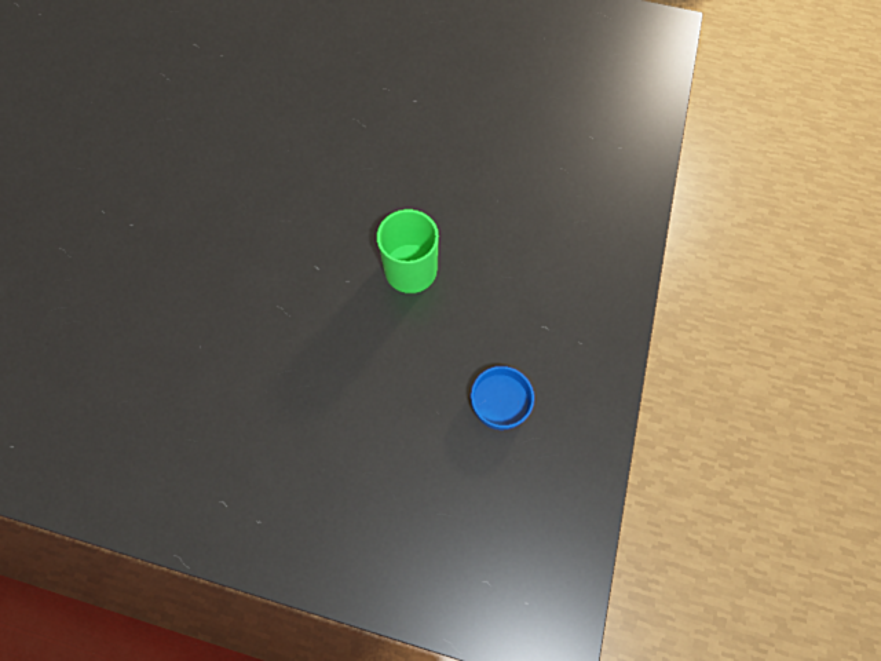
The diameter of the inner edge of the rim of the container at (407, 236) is 2.8 inches.
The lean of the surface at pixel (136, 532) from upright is 90 deg.
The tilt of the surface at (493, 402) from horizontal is 0 deg.
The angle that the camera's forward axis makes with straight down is 20 deg.
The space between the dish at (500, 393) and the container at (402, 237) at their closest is 5.8 inches.
